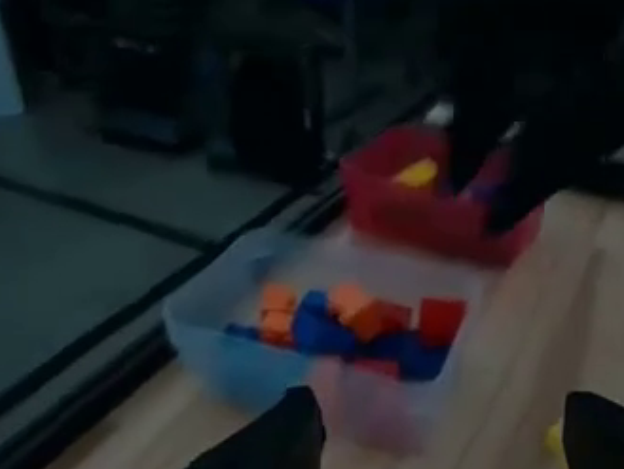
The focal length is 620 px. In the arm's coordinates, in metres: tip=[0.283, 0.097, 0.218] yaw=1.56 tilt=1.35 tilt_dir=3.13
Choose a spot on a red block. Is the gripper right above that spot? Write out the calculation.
Red block: pixel (440, 312)
Where the gripper would land: below the picture
Gap right in the picture ≈ 0.022 m
Gap up in the picture ≈ 0.266 m
Picture right, in the arm's axes = (cos(yaw), sin(yaw)) = (cos(1.56), sin(1.56)) = (0.011, 1.000)
Picture up, in the arm's axes = (-sin(yaw), cos(yaw)) = (-1.000, 0.011)
Move = gap right × picture right + gap up × picture up = 0.022 × (0.011, 1.000) + 0.266 × (-1.000, 0.011) = (-0.266, 0.025) m
Goal = tip + move = (0.283, 0.097) + (-0.266, 0.025) = (0.017, 0.122) m
Length of the move = √((-0.266)² + 0.025²) = 0.267 m
Lined up (within 0.02 m)? 0.267 ≥ 0.02, so no
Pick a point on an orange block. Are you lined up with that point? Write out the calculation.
Orange block: pixel (275, 293)
Where the gripper would land: below the picture
Gap right in the picture ≈ -0.097 m
Gap up in the picture ≈ 0.315 m
Picture right, in the arm's axes = (cos(yaw), sin(yaw)) = (cos(1.56), sin(1.56)) = (0.011, 1.000)
Picture up, in the arm's axes = (-sin(yaw), cos(yaw)) = (-1.000, 0.011)
Move = gap right × picture right + gap up × picture up = -0.097 × (0.011, 1.000) + 0.315 × (-1.000, 0.011) = (-0.316, -0.094) m
Goal = tip + move = (0.283, 0.097) + (-0.316, -0.094) = (-0.033, 0.003) m
Length of the move = √((-0.316)² + (-0.094)²) = 0.330 m
Lined up (within 0.02 m)? 0.330 ≥ 0.02, so no
